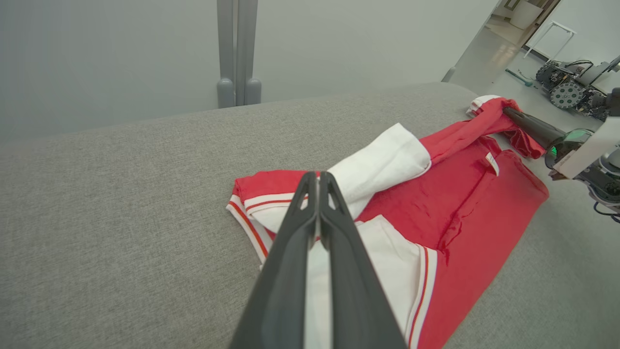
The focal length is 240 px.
the spot at pixel [457, 184] range from camera ... 12.0 in
closer to camera (the spot at pixel [560, 334] vs the spot at pixel [406, 25]) ... the spot at pixel [560, 334]
the spot at pixel [368, 71] farther than the spot at pixel [97, 19] by ... 17.0 in
range the spot at pixel [560, 334] to the spot at pixel [457, 184] ... 7.1 in
the spot at pixel [87, 36] or the spot at pixel [51, 162] farther away ... the spot at pixel [87, 36]
